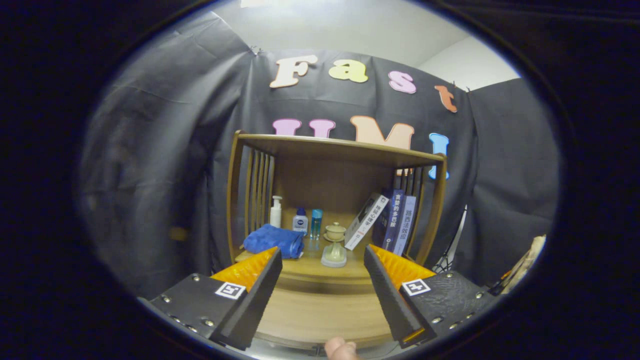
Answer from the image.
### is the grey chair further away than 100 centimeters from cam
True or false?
The camera can't see the grey chair from here.

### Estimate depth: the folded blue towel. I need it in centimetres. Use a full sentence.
Looking through the camera, the folded blue towel is about 44.2 centimeters away.

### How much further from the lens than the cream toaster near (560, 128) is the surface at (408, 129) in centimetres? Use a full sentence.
There isn't a cream toaster in this view.

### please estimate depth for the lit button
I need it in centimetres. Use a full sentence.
No lit button in view, so I can't say.

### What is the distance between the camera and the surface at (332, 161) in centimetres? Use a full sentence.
The surface at (332, 161) appears at a camera distance of 70.2 centimeters.

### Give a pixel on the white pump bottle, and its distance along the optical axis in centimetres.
(275, 212), 61.9 centimeters

